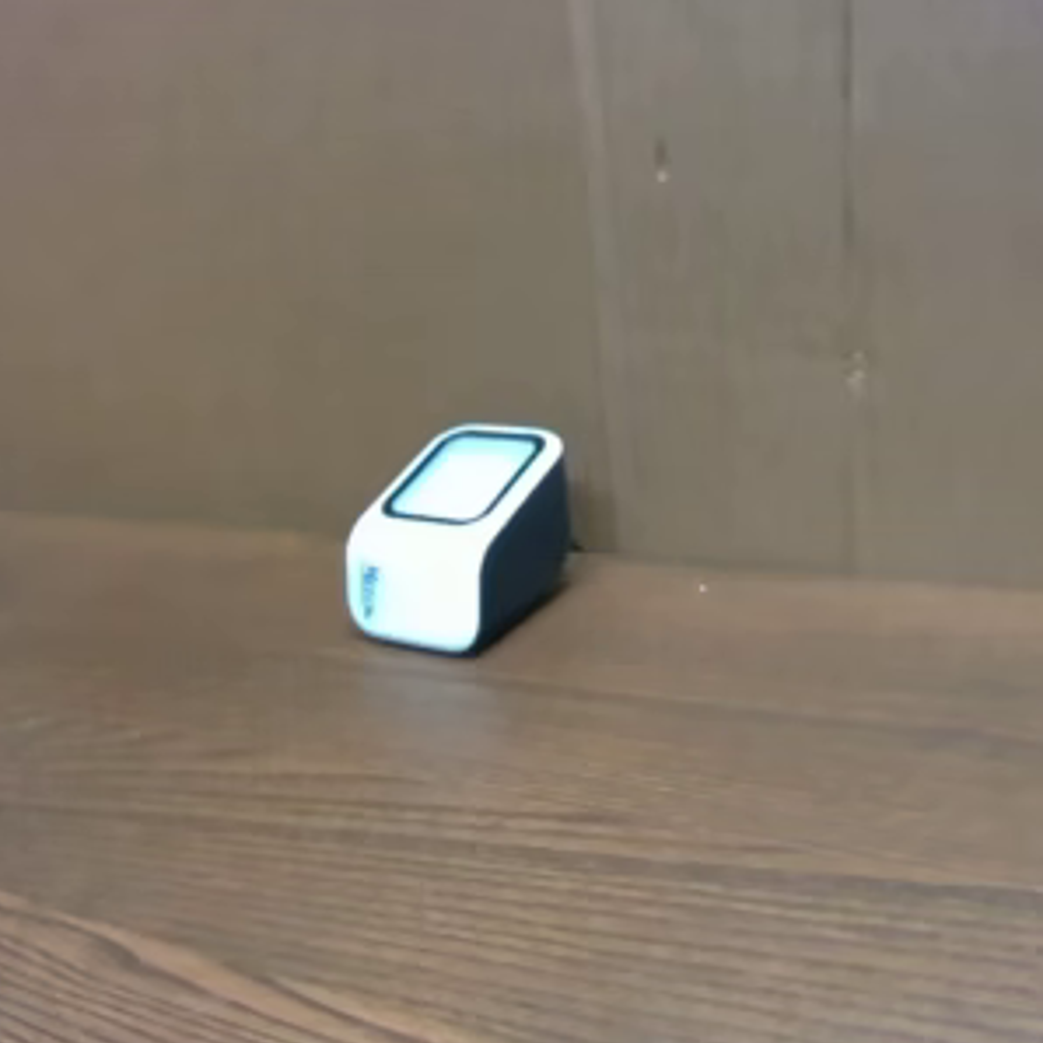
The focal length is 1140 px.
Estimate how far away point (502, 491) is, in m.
0.607
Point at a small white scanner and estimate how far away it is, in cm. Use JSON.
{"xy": [460, 540], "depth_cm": 58.4}
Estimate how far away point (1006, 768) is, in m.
0.456
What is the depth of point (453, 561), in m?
0.580
